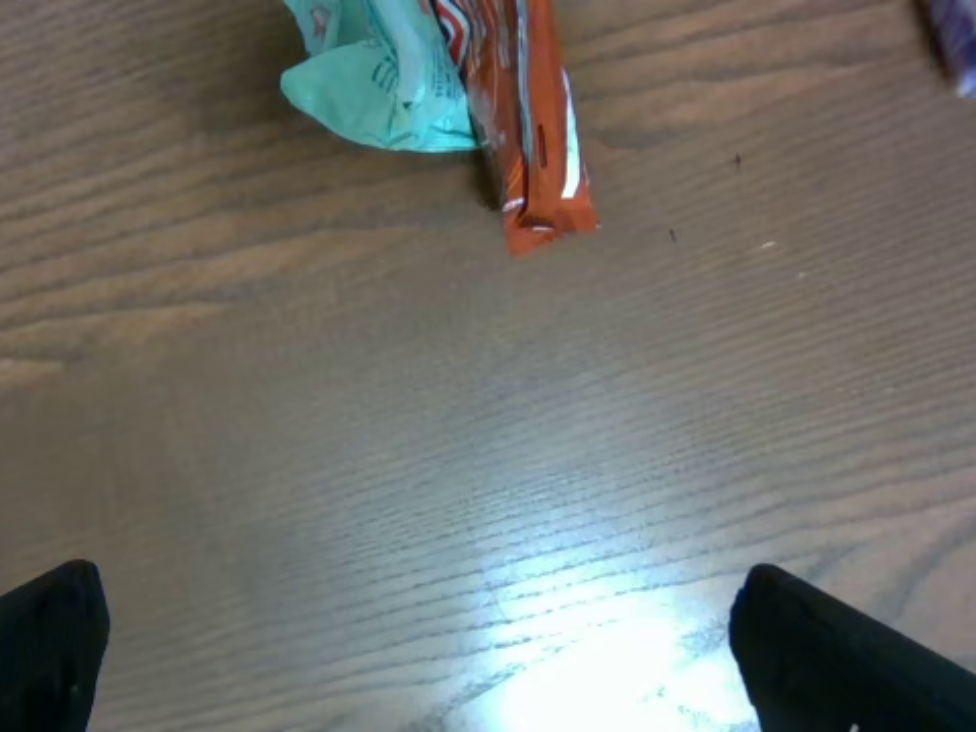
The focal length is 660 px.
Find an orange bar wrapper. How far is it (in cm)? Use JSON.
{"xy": [501, 33], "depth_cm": 23.5}
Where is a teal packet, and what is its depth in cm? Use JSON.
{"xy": [375, 84], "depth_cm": 22.4}
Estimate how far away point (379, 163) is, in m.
0.266
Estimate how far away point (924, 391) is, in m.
0.261
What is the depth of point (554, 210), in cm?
23.8
